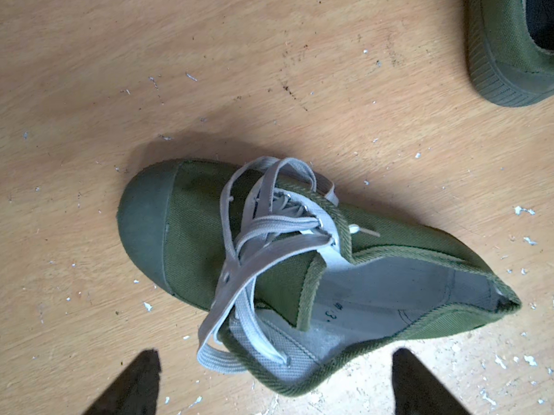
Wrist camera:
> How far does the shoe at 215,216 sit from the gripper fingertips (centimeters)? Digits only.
11.3
